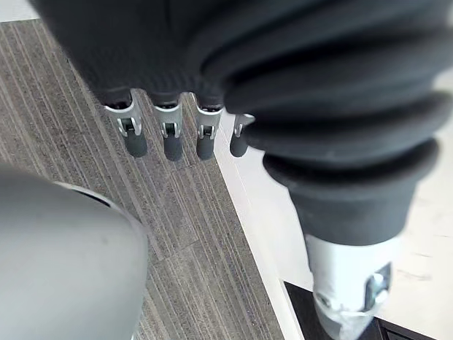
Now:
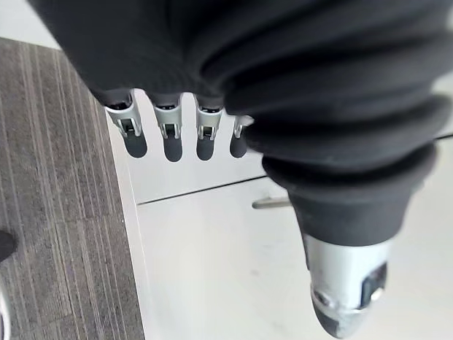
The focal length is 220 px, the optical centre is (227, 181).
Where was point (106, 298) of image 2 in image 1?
[219, 226]
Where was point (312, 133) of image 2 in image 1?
on the gripper
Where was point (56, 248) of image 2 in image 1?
[177, 190]
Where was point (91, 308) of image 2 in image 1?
[211, 234]
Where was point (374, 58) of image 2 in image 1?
on the gripper
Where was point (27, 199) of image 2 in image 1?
[148, 155]
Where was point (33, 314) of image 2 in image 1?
[175, 239]
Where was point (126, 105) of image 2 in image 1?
on the gripper
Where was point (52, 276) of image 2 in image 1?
[180, 211]
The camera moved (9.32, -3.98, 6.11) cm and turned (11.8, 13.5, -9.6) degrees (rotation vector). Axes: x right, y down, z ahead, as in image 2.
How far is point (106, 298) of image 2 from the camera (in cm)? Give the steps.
In image 1: (219, 226)
Lens distortion: small
Without the rotation = (219, 226) rotated by (-11.8, -13.5, 9.6) degrees = (151, 272)
Shift in x = 151 - 106 = 45 px
Pixels from centre = 151 - 227 = -76 px
Depth = (focal length * move right - pixels from centre * move ahead) / shift = (220 * 9.32 - (-76) * 6.11) / 45 = (2050.4 - (-464.36)) / 45 = 2514.76 / 45 = 55.9 cm
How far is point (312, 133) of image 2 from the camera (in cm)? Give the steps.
In image 1: it moves with the camera, so can't triangulate
Estimated depth ≈ 5.8 cm
